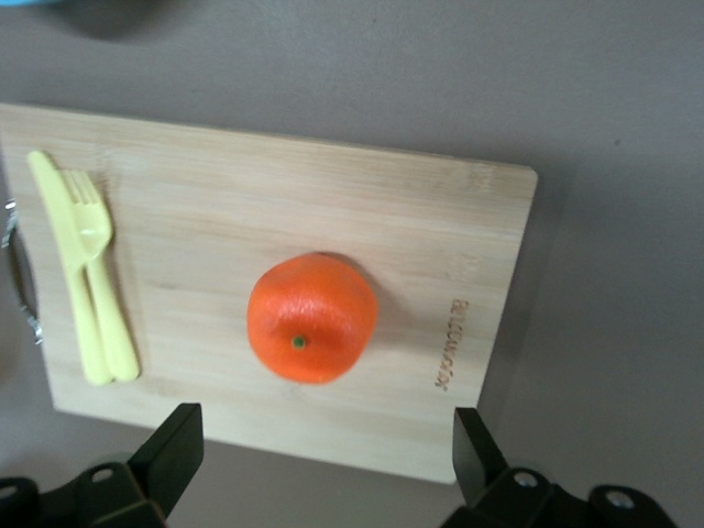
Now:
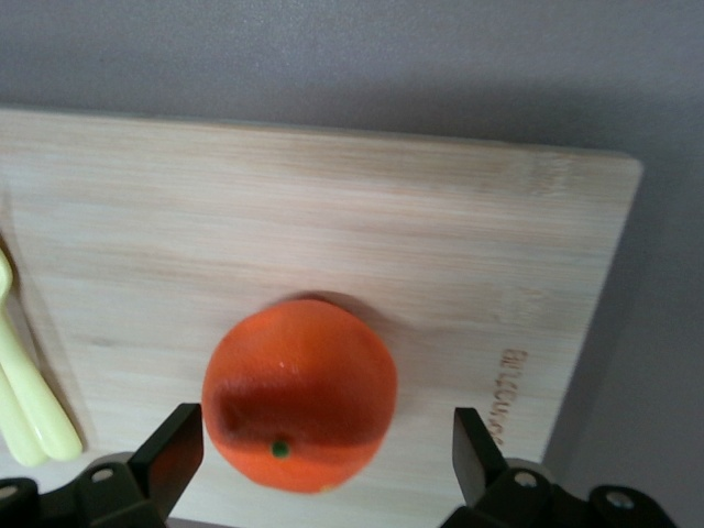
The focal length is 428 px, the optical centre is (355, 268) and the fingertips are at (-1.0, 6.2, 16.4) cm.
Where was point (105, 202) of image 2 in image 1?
[186, 183]
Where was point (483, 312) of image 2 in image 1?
[438, 271]
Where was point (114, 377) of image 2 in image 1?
[172, 315]
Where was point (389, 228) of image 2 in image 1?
[377, 209]
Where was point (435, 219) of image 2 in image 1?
[406, 204]
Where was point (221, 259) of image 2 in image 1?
[261, 226]
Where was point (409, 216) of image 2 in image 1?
[390, 201]
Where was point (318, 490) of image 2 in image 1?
[320, 380]
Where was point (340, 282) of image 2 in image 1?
[342, 245]
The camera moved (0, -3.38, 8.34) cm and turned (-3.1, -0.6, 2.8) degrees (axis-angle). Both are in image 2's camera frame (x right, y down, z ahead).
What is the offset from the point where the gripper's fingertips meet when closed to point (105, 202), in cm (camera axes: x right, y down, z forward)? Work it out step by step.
In image 1: (186, 183)
Lens distortion: small
With the camera's turn undone = (186, 183) rotated by (3.1, 0.6, -2.8) degrees = (185, 167)
Shift in x = 185 − 105 = 80 px
Pixels from centre = 185 − 355 = -170 px
Depth = (focal length × move right − pixels from centre × move ahead) / shift = (428 × 0 − (-170) × 8.34) / 80 = (0 − (-1417.8)) / 80 = 1417.8 / 80 = 17.7 cm
Right of the camera = (x − centre x) × depth / focal length = (105 − 355) × 17.7 / 428 = -10.3 cm
Down from the camera = (y − centre y) × depth / focal length = (202 − 268) × 17.7 / 428 = -2.7 cm
Offset = (right, down, depth) − fingertips = (-10.3, -2.7, 17.7) − (-1.0, 6.2, 16.4) = (-9.3, -8.9, 1.3) cm
Between the fingers? no
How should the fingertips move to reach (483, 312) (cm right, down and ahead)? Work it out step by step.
In image 1: (438, 271)
Lens distortion: small
With the camera's turn undone = (438, 271) rotated by (3.1, 0.6, -2.8) degrees = (442, 244)
Shift in y = 244 − 312 = -68 px
Pixels from centre = 244 − 268 = -24 px
Depth = (focal length × move down − pixels from centre × move ahead) / shift = (428 × (-3.38) − (-24) × 8.34) / (-68) = (-1446.64 − (-200.16)) / (-68) = -1246.48 / (-68) = 18.3 cm
Right of the camera = (x − centre x) × depth / focal length = (483 − 355) × 18.3 / 428 = 5.5 cm
Down from the camera = (y − centre y) × depth / focal length = (312 − 268) × 18.3 / 428 = 1.9 cm
Offset = (right, down, depth) − fingertips = (5.5, 1.9, 18.3) − (-1.0, 6.2, 16.4) = (6.5, -4.3, 1.9) cm
Between the fingers? no
